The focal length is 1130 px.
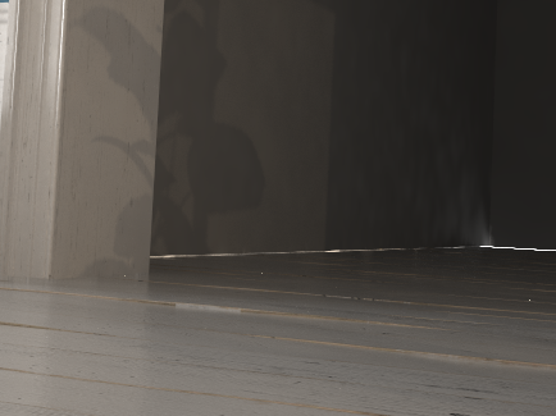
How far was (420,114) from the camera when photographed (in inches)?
253

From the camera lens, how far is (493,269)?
4095 mm

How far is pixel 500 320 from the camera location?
1.95m

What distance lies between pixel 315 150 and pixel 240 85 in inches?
32.3

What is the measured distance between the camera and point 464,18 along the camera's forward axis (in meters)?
7.26

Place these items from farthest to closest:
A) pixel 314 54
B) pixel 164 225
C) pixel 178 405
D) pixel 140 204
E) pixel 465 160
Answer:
pixel 465 160 → pixel 314 54 → pixel 164 225 → pixel 140 204 → pixel 178 405

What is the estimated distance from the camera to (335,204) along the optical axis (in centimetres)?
521

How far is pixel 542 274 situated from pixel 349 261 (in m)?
0.68

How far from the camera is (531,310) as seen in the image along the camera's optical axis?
221 cm

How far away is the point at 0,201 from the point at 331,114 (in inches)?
113

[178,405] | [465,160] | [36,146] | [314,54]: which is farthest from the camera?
[465,160]

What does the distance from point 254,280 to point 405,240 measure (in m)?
3.61

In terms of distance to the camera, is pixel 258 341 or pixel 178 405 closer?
pixel 178 405

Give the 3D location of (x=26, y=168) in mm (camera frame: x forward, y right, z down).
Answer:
(2414, -539, -85)

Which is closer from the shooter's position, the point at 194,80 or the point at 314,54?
the point at 194,80

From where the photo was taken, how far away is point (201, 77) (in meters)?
3.94

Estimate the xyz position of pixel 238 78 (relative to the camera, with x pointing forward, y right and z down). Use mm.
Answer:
(4212, -146, -484)

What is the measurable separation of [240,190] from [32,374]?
10.5 feet

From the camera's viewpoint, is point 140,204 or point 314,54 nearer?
point 140,204

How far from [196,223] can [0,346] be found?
2.68 m

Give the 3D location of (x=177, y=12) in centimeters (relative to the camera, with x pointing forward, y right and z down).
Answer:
(375, -34, -66)

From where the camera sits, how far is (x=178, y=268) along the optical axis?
309 cm

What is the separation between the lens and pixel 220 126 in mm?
4093
